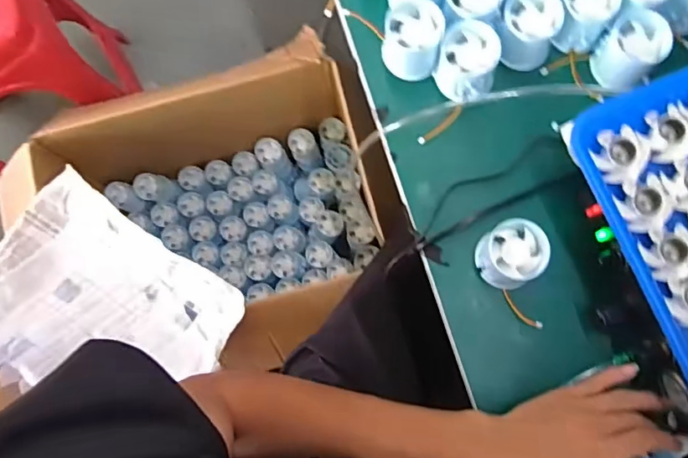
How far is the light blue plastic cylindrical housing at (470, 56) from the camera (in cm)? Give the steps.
Endpoints: (466, 19), (466, 101)
True size ≈ 7.6 cm
Size in the image = 101 − 19 = 82 px
Focal length ≈ 510 px
Distance = focal length × true size ÷ size in the image = 510 × 7.6 ÷ 82 = 47.3 cm
